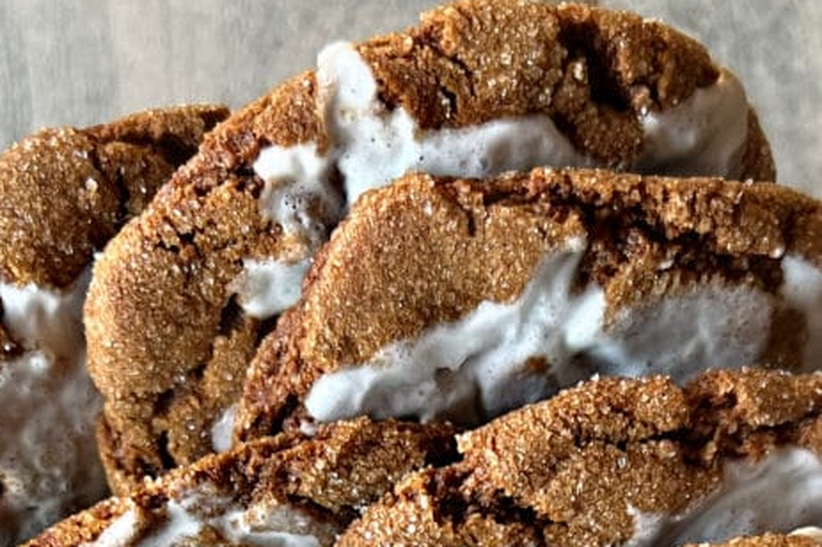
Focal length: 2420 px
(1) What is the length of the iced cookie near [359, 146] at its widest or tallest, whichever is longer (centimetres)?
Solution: 7.8
